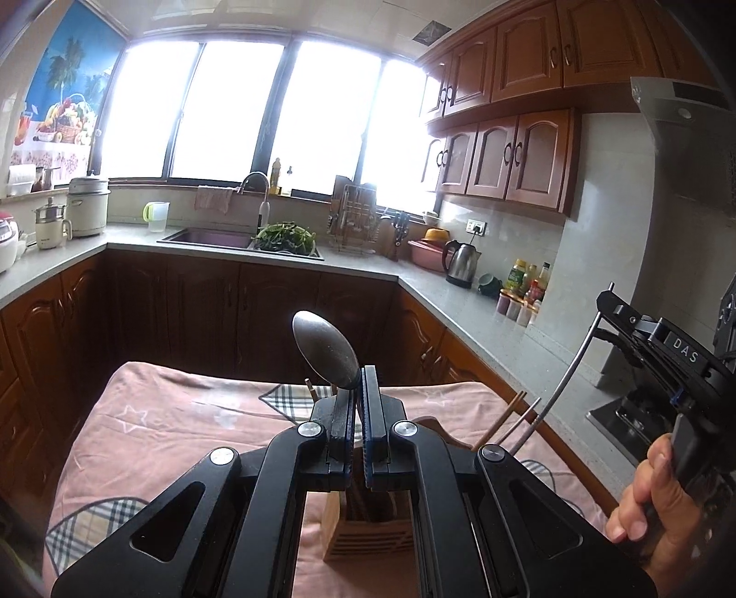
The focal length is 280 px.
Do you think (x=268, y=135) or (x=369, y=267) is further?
(x=268, y=135)

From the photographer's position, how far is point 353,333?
1390 mm

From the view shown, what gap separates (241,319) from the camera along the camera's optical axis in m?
1.241

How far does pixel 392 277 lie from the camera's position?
132.3 cm

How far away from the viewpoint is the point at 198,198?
1448mm

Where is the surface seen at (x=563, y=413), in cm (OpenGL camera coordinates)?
(46.4, -24.7, -46.6)

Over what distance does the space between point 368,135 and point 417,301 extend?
4.340ft

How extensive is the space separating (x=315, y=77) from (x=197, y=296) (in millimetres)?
1645

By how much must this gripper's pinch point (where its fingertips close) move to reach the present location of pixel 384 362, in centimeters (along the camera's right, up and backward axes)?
(14.5, -25.5, -121.6)

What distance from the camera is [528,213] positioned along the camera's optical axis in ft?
3.520

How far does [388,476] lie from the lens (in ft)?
0.214

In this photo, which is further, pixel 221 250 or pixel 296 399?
pixel 221 250

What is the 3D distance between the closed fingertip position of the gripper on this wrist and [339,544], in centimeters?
20.5

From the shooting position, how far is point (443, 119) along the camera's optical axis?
130.0 cm

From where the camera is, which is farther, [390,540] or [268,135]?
[268,135]

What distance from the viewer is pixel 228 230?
1.545 m

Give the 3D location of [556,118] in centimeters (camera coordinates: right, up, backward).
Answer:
(75.9, 68.9, -69.0)

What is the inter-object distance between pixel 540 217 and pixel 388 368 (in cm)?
99.2

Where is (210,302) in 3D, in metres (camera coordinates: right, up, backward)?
(-0.650, -0.004, -1.171)

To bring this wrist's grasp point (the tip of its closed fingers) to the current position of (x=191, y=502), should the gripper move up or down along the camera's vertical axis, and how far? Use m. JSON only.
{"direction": "down", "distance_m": 0.017}

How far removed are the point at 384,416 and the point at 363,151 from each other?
200.5 centimetres

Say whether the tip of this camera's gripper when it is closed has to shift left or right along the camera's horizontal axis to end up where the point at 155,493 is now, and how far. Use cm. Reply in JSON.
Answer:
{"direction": "left", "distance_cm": 24.0}

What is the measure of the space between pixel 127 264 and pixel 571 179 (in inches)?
72.30

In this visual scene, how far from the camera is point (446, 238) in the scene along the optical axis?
1684 mm

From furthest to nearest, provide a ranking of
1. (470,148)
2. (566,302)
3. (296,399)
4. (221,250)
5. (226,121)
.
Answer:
(226,121) → (470,148) → (221,250) → (566,302) → (296,399)

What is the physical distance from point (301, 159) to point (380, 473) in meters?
1.965

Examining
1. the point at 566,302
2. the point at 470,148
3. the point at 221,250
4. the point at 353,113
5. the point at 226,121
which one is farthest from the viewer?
the point at 353,113
